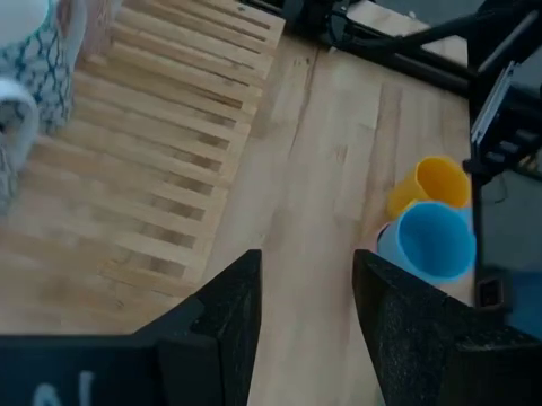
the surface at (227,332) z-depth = 2.5 in.
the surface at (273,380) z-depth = 17.7 in.
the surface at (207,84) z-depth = 15.7 in.
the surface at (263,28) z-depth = 18.1 in.
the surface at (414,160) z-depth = 25.8 in.
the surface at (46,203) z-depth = 12.1 in.
